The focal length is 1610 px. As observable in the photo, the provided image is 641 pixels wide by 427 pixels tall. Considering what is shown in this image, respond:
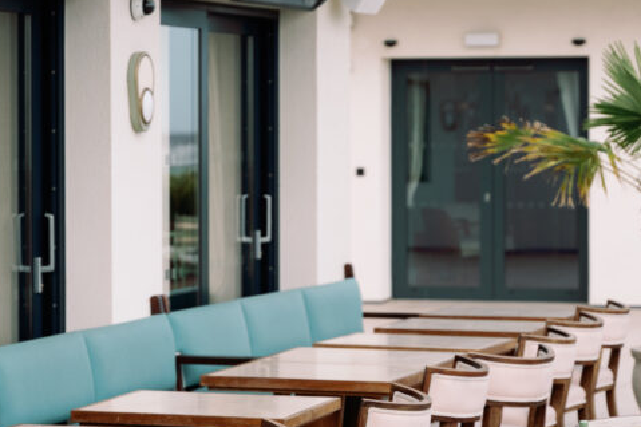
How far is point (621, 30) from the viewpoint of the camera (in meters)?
15.6

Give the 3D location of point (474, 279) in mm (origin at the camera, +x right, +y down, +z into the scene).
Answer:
(1529, 651, 16138)

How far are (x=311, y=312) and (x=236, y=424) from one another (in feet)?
13.0

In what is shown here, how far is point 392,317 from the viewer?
33.3 feet

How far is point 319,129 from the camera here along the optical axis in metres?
10.7

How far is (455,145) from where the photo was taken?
16095 millimetres

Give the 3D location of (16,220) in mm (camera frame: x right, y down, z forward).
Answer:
(-1535, 35, 8067)

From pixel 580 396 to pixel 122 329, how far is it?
2672 mm

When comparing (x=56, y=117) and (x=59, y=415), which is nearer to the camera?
(x=59, y=415)

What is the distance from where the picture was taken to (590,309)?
9170 millimetres

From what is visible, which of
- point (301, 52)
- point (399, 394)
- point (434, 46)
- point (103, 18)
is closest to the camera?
point (399, 394)

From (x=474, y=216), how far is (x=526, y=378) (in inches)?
357

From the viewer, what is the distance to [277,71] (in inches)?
425

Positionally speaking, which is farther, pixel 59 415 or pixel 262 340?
pixel 262 340

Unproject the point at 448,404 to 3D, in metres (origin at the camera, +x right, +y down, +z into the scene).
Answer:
(0.51, 0.77, 6.50)

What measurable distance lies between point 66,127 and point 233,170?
224 cm

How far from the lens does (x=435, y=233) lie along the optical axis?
53.2ft

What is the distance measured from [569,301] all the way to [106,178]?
27.7 ft

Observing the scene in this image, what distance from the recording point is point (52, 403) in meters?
6.87

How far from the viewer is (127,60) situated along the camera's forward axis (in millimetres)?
8410

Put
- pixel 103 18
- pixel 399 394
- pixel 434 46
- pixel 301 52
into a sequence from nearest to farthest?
pixel 399 394
pixel 103 18
pixel 301 52
pixel 434 46

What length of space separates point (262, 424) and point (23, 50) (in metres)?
3.21

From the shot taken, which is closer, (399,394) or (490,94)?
(399,394)
